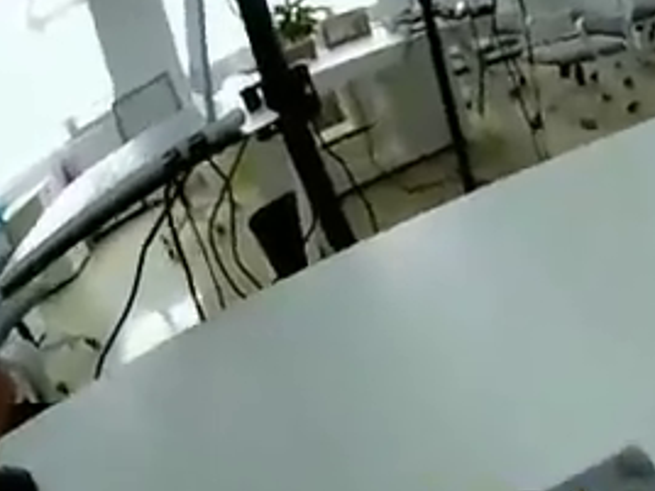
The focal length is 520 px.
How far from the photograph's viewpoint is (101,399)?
38.2cm

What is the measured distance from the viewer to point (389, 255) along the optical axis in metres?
0.376

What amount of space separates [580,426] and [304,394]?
151 mm

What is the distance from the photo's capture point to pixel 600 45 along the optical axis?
7.545 feet

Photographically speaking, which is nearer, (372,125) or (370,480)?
(370,480)

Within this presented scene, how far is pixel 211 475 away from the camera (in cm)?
25.5

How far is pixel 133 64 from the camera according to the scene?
4036mm

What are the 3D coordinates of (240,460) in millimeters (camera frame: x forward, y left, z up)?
(255, 53, -109)

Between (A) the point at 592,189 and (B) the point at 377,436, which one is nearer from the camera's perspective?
(B) the point at 377,436

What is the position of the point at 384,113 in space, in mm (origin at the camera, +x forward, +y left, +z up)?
(2809, -293, 729)

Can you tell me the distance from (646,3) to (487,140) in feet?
5.209

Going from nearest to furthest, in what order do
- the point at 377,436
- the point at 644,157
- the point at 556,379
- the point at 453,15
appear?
1. the point at 556,379
2. the point at 377,436
3. the point at 644,157
4. the point at 453,15

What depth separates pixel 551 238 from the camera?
30.7cm

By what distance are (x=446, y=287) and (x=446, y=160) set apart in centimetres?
251.7

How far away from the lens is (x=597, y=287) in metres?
0.248

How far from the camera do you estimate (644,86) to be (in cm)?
264.5

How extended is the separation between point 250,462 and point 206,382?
0.307ft

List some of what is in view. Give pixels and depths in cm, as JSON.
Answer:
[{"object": "towel", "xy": [644, 477], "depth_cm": 14.5}]
